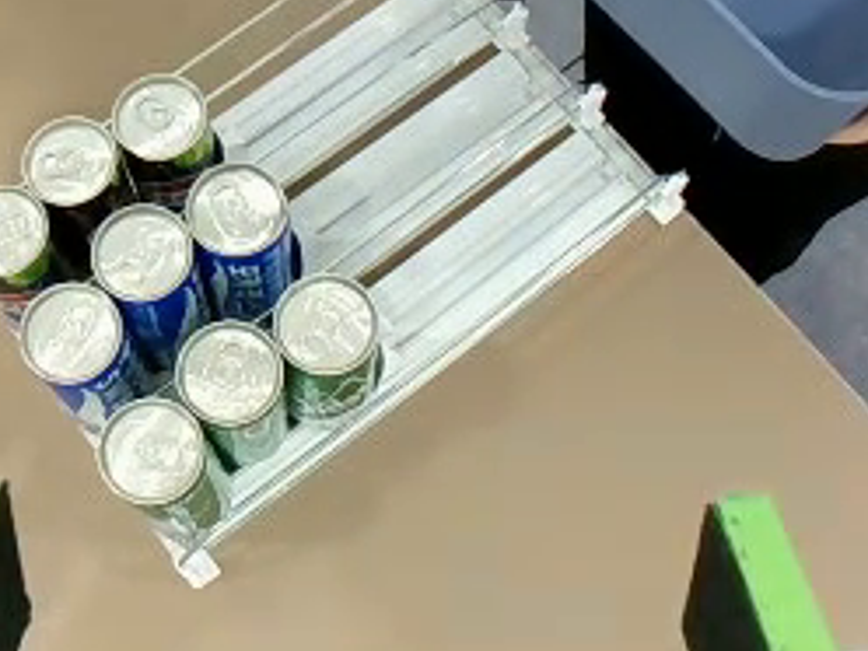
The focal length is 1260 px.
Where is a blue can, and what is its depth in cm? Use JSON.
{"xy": [239, 211], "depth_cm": 63.1}
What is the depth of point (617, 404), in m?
0.729
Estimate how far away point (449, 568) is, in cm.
69.3
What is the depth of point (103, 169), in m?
0.656
